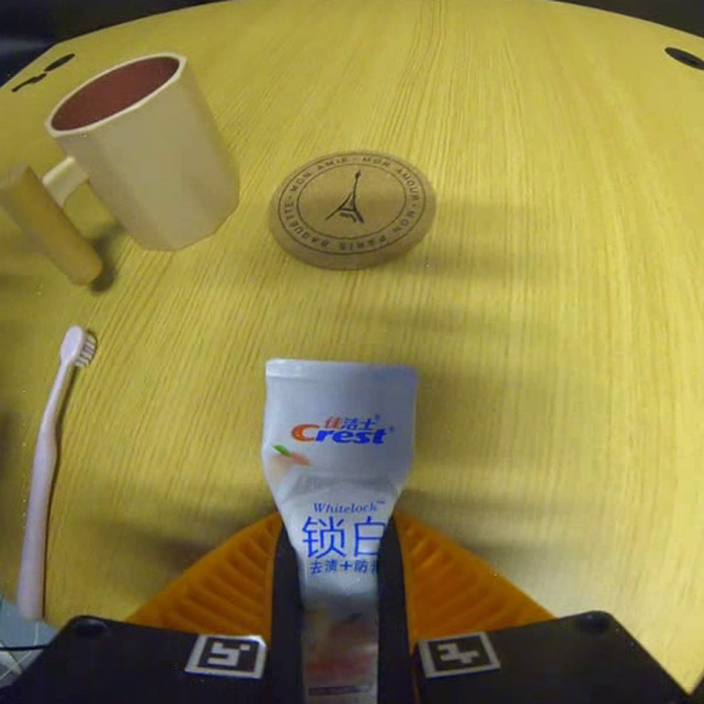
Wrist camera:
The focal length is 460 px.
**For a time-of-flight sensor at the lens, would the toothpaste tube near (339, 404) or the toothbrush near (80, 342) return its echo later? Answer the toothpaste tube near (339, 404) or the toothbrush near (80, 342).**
the toothbrush

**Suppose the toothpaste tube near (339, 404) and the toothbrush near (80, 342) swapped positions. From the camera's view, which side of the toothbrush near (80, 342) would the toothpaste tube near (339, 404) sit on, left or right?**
left

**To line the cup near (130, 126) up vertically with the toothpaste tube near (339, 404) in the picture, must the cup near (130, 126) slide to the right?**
yes

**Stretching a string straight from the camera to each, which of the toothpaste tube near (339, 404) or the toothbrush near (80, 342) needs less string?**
the toothpaste tube

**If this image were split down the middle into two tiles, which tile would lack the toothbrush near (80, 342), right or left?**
right

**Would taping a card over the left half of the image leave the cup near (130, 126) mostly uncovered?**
no

